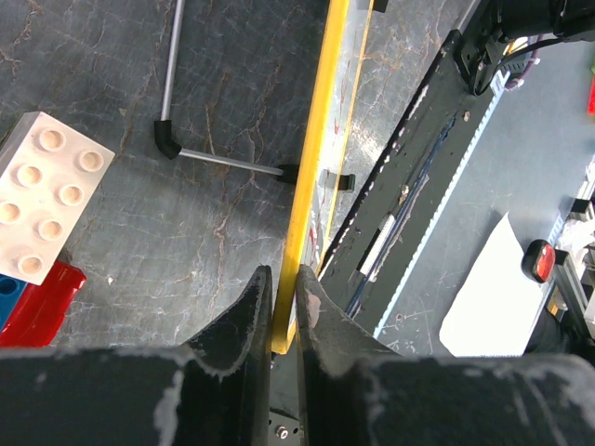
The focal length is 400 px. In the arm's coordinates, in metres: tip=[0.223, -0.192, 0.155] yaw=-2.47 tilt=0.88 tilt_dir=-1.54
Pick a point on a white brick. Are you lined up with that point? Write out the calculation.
White brick: pixel (46, 174)
Spot straight below the gripper: (153, 214)
Gap right in the picture ≈ -0.066 m
Gap up in the picture ≈ 0.036 m
Picture right, in the arm's axes = (cos(yaw), sin(yaw)) = (cos(-2.47), sin(-2.47)) = (-0.783, -0.622)
Picture up, in the arm's axes = (-sin(yaw), cos(yaw)) = (0.622, -0.783)
Move = gap right × picture right + gap up × picture up = -0.066 × (-0.783, -0.622) + 0.036 × (0.622, -0.783) = (0.074, 0.013) m
New position = tip + move = (0.223, -0.192) + (0.074, 0.013) = (0.297, -0.179) m
Length of the move = √(0.074² + 0.013²) = 0.075 m
Lined up (within 0.02 m)? 0.075 ≥ 0.02, so no
